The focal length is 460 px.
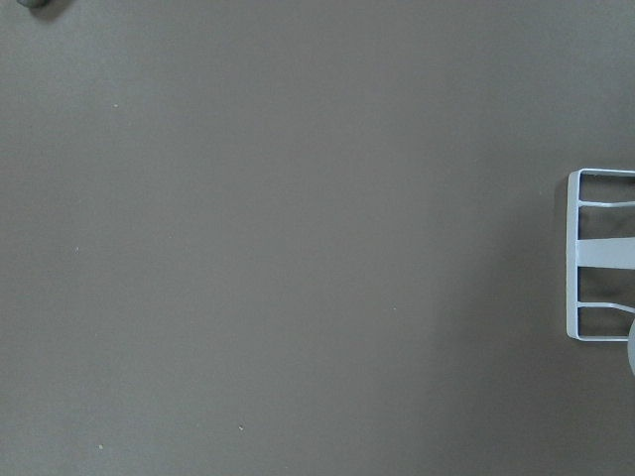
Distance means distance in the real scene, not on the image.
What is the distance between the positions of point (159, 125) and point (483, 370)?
1.046 ft

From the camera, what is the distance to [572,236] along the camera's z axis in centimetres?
35.7

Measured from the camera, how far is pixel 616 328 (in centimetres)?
36.0

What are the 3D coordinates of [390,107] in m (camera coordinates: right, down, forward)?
(0.057, -0.106, 0.366)

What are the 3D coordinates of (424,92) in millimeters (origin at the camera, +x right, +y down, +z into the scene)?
(84, -118, 367)

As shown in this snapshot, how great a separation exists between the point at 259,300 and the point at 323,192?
99 millimetres

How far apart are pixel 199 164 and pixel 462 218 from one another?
211mm

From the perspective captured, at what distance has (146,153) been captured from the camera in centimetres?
36.4

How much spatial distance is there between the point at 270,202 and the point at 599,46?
0.29 m

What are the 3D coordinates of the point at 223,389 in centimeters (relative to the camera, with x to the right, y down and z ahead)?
(-7.3, 11.5, 35.7)

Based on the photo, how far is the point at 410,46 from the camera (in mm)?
368

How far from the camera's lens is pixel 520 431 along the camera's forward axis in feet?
1.17

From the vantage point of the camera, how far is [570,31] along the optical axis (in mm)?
369

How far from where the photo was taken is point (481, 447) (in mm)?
357

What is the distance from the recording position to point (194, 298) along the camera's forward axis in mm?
360

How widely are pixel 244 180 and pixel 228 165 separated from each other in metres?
0.02

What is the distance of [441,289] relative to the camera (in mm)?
361

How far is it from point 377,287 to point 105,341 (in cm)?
21.6
